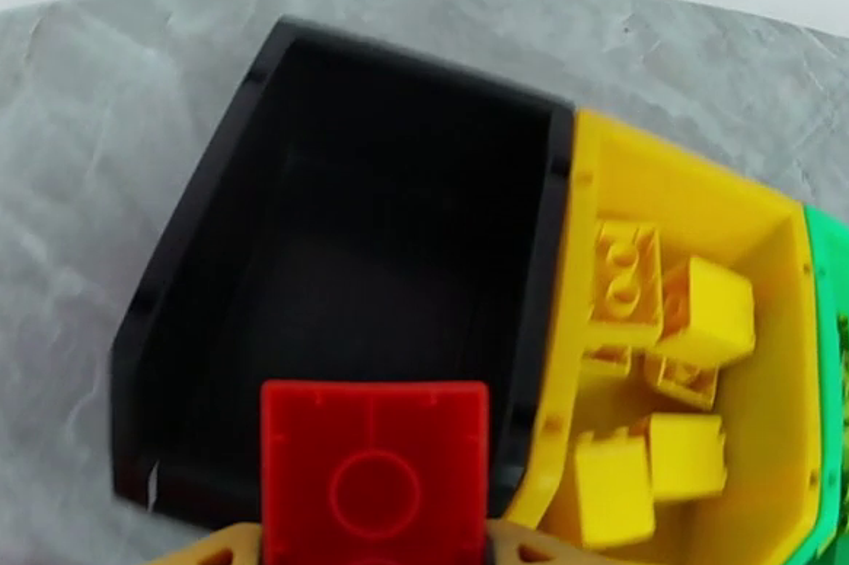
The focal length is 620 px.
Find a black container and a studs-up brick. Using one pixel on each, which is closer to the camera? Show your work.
Black container: at (366, 226), depth: about 27.3 cm
Studs-up brick: at (709, 325), depth: about 21.0 cm
Comparison: 21.0 < 27.3
Closer to the camera: studs-up brick
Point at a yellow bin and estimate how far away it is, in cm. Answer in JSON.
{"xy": [721, 546], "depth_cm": 19.5}
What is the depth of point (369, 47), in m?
0.221
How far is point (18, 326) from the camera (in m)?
0.230
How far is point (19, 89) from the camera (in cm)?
28.7
